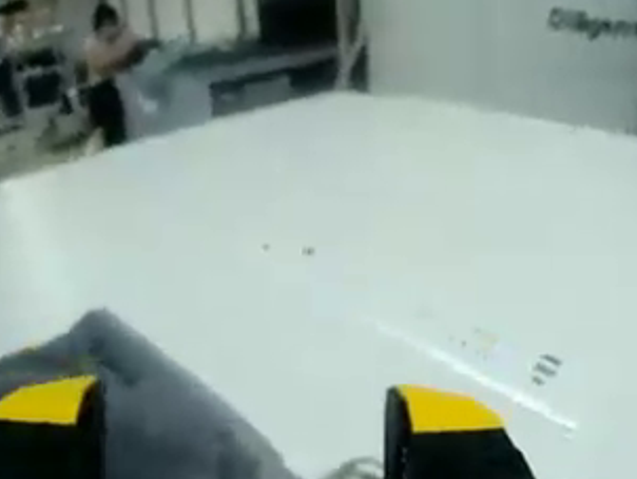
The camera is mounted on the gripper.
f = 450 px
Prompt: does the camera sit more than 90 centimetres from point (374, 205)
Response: nope

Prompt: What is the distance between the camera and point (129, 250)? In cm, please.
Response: Maybe 37 centimetres.

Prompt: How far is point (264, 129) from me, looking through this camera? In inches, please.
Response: I'd say 29 inches.

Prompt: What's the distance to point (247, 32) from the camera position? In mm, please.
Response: Depth: 4100 millimetres.

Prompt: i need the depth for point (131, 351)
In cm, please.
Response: Somewhere near 21 centimetres.

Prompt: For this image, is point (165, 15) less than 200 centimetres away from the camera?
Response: nope

